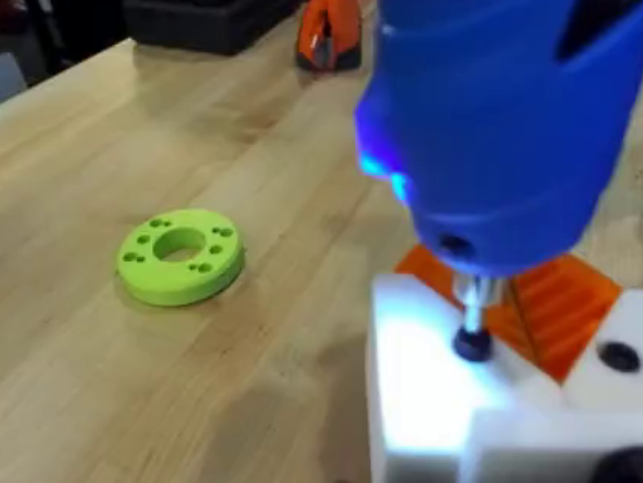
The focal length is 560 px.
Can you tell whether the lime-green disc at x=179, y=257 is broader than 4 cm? Yes
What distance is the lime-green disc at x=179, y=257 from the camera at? 42.1 cm
